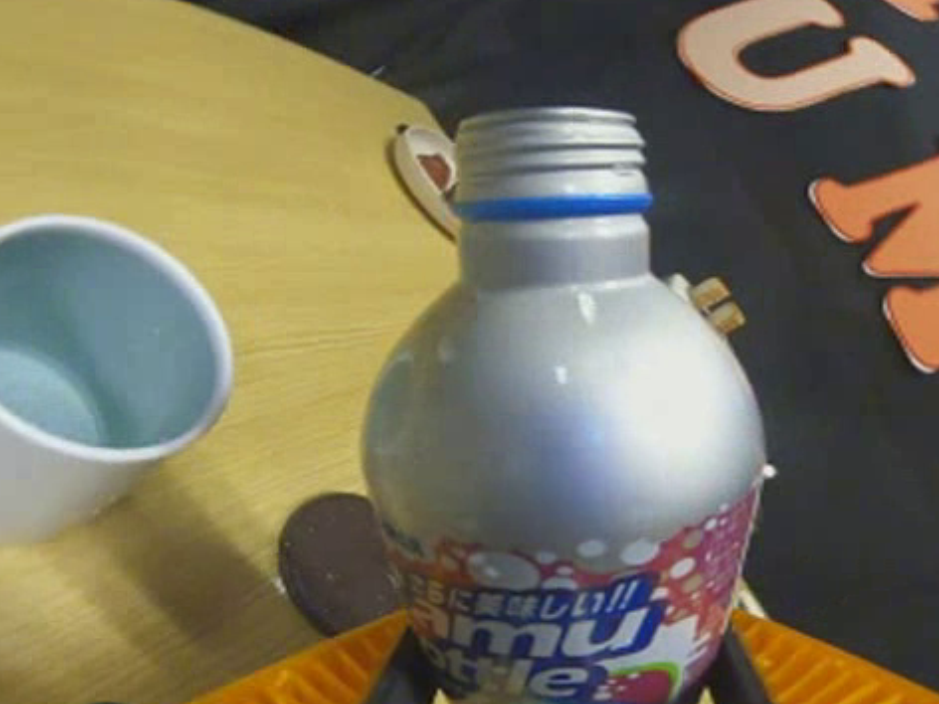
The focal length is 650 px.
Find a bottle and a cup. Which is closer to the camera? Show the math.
Bottle: pixel (563, 420), depth ≈ 8.6 cm
Cup: pixel (58, 384), depth ≈ 18.0 cm
Depths: 8.6 < 18.0
Answer: bottle
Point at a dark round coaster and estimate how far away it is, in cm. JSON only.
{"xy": [333, 569], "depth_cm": 26.9}
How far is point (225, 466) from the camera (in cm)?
24.8
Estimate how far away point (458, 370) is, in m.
0.091
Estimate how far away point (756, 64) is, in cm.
70.4
